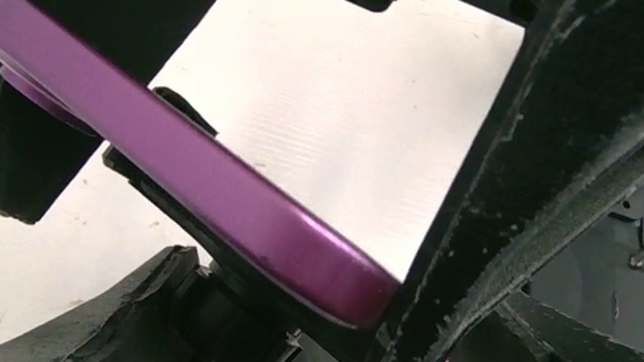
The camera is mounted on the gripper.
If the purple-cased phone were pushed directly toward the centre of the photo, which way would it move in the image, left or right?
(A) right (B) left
A
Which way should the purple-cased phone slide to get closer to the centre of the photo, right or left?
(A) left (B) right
B
